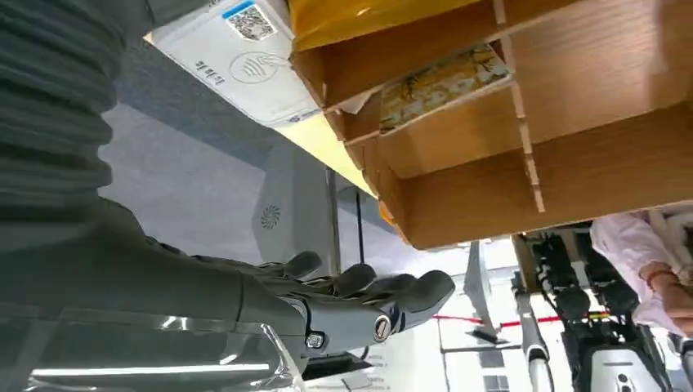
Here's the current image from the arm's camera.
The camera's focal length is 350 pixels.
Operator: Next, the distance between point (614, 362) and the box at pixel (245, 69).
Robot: 1814 millimeters.
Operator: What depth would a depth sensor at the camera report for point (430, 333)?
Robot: 5311 millimeters.
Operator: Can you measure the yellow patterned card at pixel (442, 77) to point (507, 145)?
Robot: 130 millimeters.
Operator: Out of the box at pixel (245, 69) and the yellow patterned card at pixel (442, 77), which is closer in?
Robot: The yellow patterned card.
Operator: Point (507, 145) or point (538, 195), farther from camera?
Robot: Point (507, 145).
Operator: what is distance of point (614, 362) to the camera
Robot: 1420 millimeters.
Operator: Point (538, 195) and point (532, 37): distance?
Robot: 93 millimeters.
